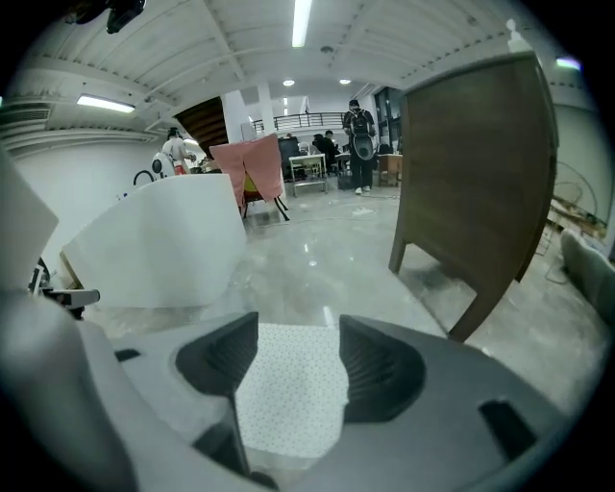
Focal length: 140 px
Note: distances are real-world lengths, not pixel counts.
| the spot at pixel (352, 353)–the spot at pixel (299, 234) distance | 1078 mm |
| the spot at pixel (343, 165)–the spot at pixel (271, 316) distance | 3452 mm |
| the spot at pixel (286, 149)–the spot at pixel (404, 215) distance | 3104 mm |
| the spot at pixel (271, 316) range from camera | 510 mm |
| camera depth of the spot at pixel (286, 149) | 2784 mm |
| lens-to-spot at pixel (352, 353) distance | 78 mm |
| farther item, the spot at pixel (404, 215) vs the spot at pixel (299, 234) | The spot at pixel (299, 234) |
